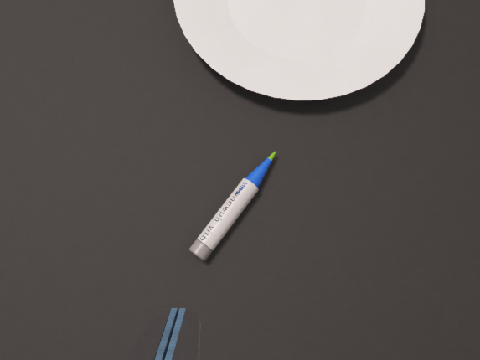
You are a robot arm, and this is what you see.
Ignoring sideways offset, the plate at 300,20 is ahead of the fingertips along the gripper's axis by 28 centimetres.
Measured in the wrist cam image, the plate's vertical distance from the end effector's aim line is 12 centimetres up.
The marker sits 18 centimetres from the gripper's fingertips.
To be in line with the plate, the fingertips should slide 7 centimetres right.
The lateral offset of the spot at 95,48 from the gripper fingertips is 12 centimetres left.
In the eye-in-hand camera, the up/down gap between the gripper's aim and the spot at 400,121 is 4 centimetres up.
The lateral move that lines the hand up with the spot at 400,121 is 15 centimetres right.
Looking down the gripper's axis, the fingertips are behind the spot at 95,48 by 26 centimetres.
